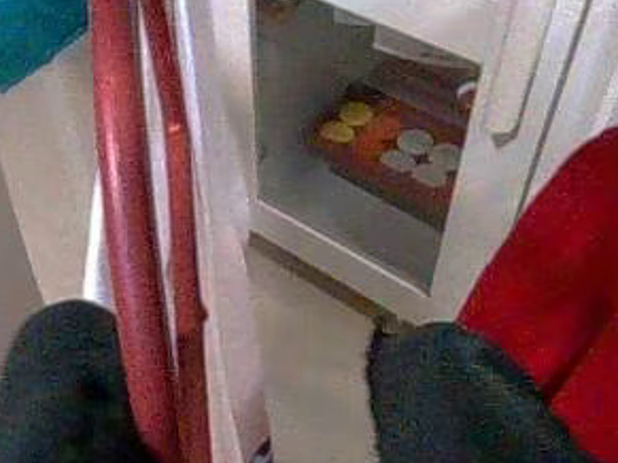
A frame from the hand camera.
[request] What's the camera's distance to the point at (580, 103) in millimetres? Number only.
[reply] 664
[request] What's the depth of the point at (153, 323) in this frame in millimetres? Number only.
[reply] 77
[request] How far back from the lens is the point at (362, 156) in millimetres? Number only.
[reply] 1038
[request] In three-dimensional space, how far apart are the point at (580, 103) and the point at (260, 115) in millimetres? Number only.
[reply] 358
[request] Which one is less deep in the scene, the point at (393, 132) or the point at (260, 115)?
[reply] point at (260, 115)
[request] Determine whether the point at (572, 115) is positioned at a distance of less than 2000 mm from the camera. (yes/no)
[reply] Yes
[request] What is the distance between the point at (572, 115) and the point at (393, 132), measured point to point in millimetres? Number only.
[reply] 399
